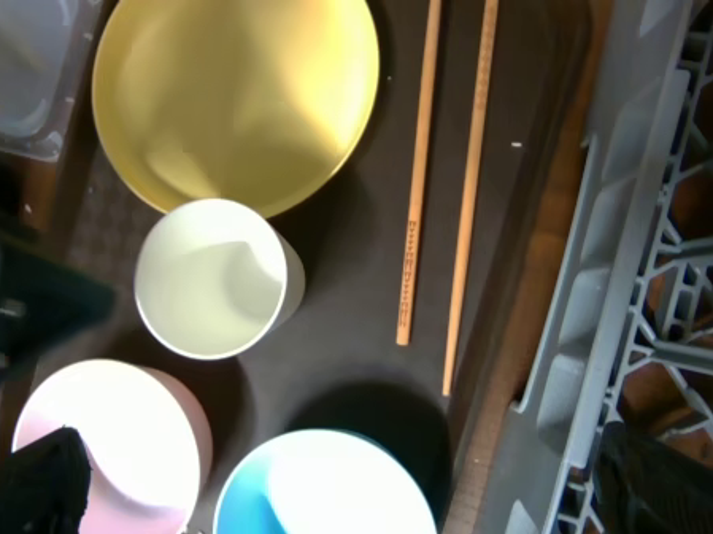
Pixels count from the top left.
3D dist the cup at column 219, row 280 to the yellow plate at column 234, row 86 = 146 mm
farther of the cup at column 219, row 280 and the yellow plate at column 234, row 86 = the yellow plate
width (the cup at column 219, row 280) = 78 mm
